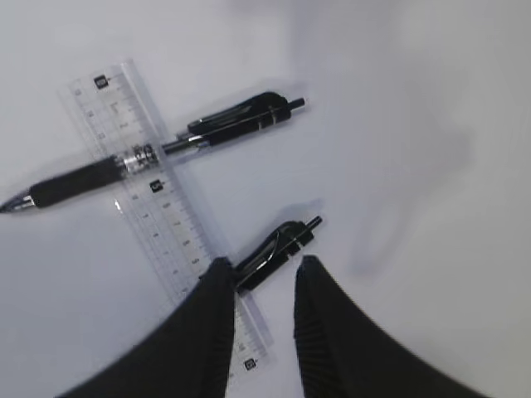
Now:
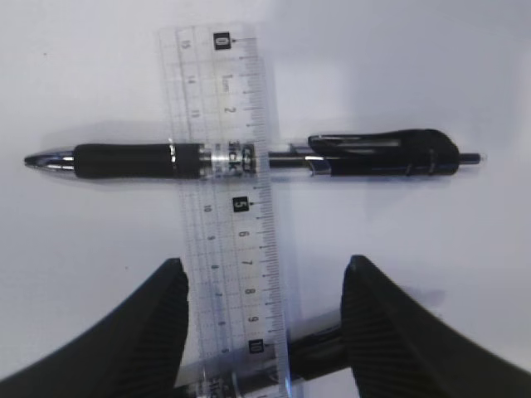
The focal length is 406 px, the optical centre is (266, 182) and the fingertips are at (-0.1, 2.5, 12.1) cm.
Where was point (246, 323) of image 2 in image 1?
[191, 266]
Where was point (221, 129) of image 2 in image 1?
[123, 140]
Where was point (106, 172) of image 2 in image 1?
[57, 196]
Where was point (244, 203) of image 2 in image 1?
[158, 184]
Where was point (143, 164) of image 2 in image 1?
[81, 182]
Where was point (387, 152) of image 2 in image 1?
[243, 117]
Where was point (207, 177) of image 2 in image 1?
[126, 176]
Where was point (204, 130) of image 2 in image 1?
[112, 145]
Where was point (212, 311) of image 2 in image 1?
[166, 266]
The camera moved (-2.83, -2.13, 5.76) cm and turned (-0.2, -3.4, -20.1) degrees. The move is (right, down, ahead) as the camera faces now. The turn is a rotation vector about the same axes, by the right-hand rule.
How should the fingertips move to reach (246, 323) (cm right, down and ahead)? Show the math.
Same point in image 1: (191, 266)
Lens distortion: small
Without the rotation = (191, 266) rotated by (0.2, 3.4, 20.1) degrees = (192, 237)
Disparity in y = 237 - 323 = -86 px
Pixels from centre = 237 - 182 = 55 px
Depth = (focal length * move down - pixels from centre * move ahead) / disparity = (406 * (-2.13) - 55 * 5.76) / (-86) = (-864.78 - 316.8) / (-86) = -1181.58 / (-86) = 13.7 cm
Right of the camera = (x - centre x) * depth / focal length = (246 - 266) * 13.7 / 406 = -0.7 cm
Down from the camera = (y - centre y) * depth / focal length = (323 - 182) * 13.7 / 406 = 4.8 cm
From the fingertips = (right, down, depth) - fingertips = (-0.7, 4.8, 13.7) - (-0.1, 2.5, 12.1) = (-0.6, 2.3, 1.6) cm
Between the fingers? no
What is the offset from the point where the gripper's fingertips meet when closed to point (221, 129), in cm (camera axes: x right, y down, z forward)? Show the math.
Same point in image 1: (123, 140)
Lens distortion: small
Without the rotation = (123, 140) rotated by (0.2, 3.4, 20.1) degrees = (172, 98)
Disparity in x = 172 - 221 = -49 px
Pixels from centre = 172 - 266 = -94 px
Depth = (focal length * move right - pixels from centre * move ahead) / disparity = (406 * (-2.83) - (-94) * 5.76) / (-49) = (-1148.98 - (-541.44)) / (-49) = -607.54 / (-49) = 12.4 cm
Right of the camera = (x - centre x) * depth / focal length = (221 - 266) * 12.4 / 406 = -1.4 cm
Down from the camera = (y - centre y) * depth / focal length = (129 - 182) * 12.4 / 406 = -1.6 cm
From the fingertips = (right, down, depth) - fingertips = (-1.4, -1.6, 12.4) - (-0.1, 2.5, 12.1) = (-1.3, -4.1, 0.3) cm
Between the fingers? no
